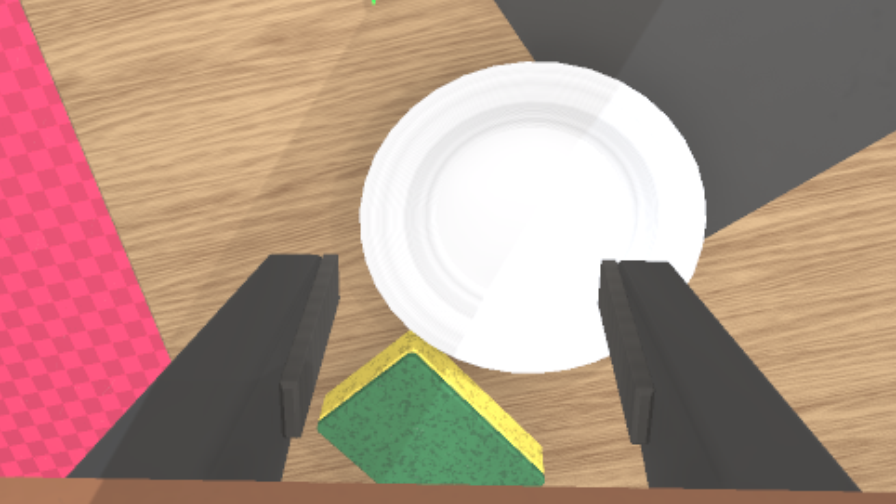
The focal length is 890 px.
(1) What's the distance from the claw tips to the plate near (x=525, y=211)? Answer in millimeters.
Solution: 331
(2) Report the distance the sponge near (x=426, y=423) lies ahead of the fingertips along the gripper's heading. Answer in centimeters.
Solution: 27.9
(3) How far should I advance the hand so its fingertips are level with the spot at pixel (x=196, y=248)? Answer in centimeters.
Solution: 30.8
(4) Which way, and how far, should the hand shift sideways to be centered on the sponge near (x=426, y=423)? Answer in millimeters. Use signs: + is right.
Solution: -26
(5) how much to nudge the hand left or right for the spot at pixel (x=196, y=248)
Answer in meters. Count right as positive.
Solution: -0.145
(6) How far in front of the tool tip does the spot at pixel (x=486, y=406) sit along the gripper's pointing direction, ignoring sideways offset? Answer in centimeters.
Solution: 29.4
